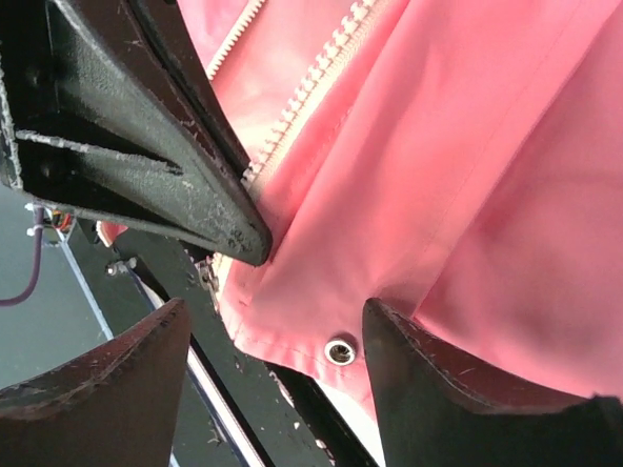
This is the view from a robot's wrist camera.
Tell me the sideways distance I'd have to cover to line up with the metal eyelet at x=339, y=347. 2.2 centimeters right, more or less.
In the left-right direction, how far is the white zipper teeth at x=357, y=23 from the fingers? Maybe 2.4 centimeters right.
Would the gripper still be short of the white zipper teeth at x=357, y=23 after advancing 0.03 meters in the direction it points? Yes
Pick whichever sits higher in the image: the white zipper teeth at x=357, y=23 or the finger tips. In the image, the white zipper teeth at x=357, y=23 appears higher than the finger tips.
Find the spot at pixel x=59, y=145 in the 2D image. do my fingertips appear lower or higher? In the 2D image, the fingertips appear lower than the spot at pixel x=59, y=145.
